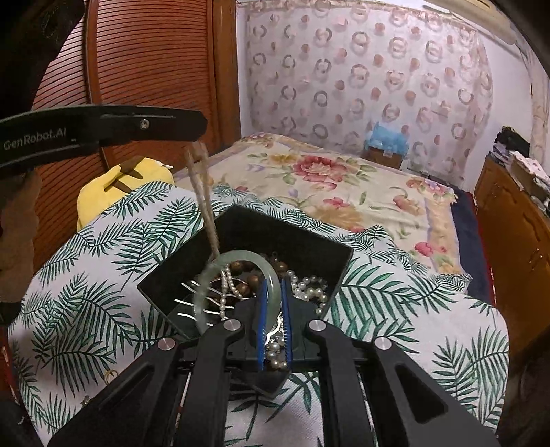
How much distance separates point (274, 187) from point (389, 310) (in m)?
0.76

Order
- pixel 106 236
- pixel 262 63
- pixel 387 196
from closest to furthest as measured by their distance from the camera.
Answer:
1. pixel 106 236
2. pixel 387 196
3. pixel 262 63

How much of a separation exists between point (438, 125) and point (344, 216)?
147.5cm

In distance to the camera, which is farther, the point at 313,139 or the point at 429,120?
the point at 313,139

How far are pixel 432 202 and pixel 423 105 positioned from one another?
3.505ft

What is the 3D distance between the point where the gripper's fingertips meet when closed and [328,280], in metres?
0.08

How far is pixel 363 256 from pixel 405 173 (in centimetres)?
108.1

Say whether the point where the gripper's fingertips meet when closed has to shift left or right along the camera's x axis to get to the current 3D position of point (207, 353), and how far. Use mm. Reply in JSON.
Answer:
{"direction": "left", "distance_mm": 24}

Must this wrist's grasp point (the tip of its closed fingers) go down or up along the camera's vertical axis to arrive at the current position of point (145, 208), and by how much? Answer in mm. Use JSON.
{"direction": "up", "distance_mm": 78}

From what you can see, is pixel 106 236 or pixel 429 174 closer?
pixel 106 236

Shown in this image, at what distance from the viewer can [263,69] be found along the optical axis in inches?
63.66

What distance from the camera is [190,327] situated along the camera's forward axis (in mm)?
168

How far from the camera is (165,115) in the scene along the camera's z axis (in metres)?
0.09

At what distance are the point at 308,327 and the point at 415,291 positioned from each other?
0.18 metres

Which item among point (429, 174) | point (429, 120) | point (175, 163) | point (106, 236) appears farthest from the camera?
point (429, 174)

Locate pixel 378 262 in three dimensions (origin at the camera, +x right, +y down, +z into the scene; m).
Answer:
(0.119, 0.035, 0.217)

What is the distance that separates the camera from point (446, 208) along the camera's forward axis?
787mm

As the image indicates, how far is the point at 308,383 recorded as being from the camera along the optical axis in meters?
0.13

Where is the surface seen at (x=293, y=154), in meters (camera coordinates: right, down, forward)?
(0.112, -0.443, 1.150)

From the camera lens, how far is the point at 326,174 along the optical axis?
3.249ft

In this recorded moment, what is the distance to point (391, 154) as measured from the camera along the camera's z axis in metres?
1.42

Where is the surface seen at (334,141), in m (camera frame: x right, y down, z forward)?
(0.574, -0.853, 1.798)

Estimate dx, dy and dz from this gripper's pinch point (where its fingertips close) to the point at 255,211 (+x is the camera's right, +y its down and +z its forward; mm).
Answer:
(-18, -57, 73)

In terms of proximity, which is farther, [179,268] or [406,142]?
[406,142]

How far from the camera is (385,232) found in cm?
57.4

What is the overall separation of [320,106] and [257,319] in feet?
6.58

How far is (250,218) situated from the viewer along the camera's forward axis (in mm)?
208
